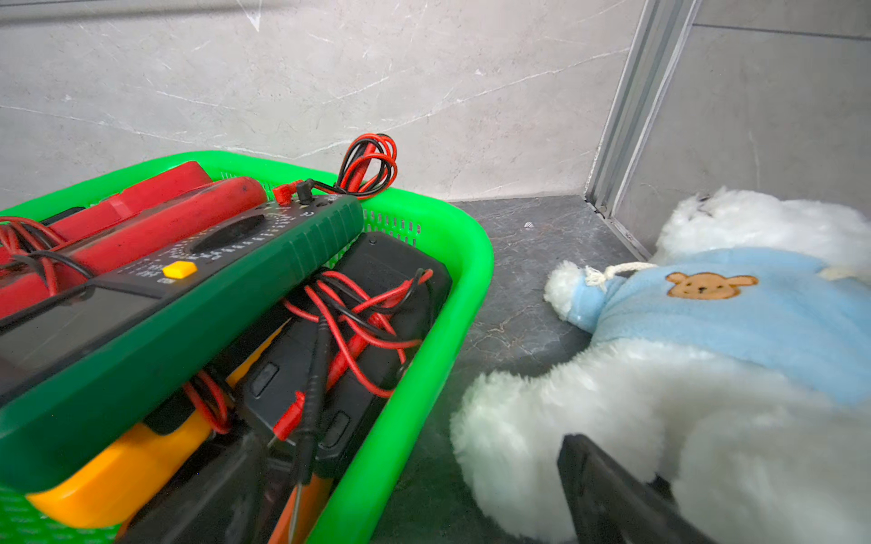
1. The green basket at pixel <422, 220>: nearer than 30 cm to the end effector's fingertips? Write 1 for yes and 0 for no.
1
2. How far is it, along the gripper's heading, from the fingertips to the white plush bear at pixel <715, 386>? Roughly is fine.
5 cm.
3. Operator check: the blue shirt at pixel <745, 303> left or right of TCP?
Right.
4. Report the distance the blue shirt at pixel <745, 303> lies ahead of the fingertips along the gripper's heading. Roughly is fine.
7 cm.
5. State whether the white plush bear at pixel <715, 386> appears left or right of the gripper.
Right.
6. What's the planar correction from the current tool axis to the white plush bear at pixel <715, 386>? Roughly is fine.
Right by 14 cm, down by 2 cm.
